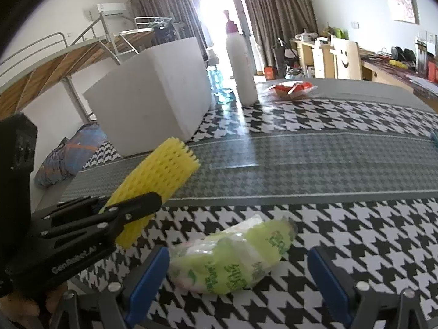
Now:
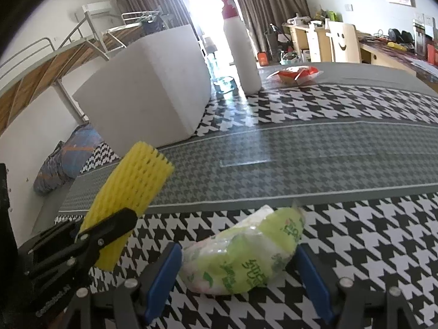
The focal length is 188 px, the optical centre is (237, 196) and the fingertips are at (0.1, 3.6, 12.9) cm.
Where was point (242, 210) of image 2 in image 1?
[223, 206]
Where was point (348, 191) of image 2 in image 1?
[323, 194]
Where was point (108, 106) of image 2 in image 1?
[115, 108]
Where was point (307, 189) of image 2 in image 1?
[284, 191]
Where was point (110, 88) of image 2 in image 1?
[118, 92]
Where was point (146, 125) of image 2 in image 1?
[147, 128]
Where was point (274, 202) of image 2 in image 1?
[252, 201]
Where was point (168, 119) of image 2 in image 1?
[167, 124]
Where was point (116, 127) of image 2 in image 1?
[120, 128]
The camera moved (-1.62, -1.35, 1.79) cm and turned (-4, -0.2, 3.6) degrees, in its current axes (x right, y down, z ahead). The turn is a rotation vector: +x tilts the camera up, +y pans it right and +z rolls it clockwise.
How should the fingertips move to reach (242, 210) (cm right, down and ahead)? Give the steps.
In image 1: (223, 206)
Lens distortion: small
Corrected for the turn = (223, 206) rotated by (4, 0.2, -3.6) degrees = (224, 194)
Parallax in x = 224 - 242 = -18 px
Pixels from centre = 224 - 237 = -13 px
Depth = (focal length * move right - pixels from centre * move ahead) / parallax = (188 * (-1.62) - (-13) * 1.79) / (-18) = (-304.56 - (-23.27)) / (-18) = -281.29 / (-18) = 15.6 cm
Right of the camera = (x - centre x) * depth / focal length = (242 - 237) * 15.6 / 188 = 0.4 cm
Down from the camera = (y - centre y) * depth / focal length = (210 - 196) * 15.6 / 188 = 1.2 cm
From the fingertips = (right, down, depth) - fingertips = (0.4, 1.2, 15.6) - (0.1, 3.6, 12.9) = (0.3, -2.4, 2.7) cm
Between the fingers? no
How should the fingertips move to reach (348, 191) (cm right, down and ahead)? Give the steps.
In image 1: (323, 194)
Lens distortion: too large to triangulate
Depth ~ 13.9 cm
Right of the camera ~ 9.4 cm
Down from the camera ~ -0.4 cm
From the fingertips = (right, down, depth) - fingertips = (9.4, -0.4, 13.9) - (0.1, 3.6, 12.9) = (9.3, -4.0, 1.0) cm
Between the fingers? no
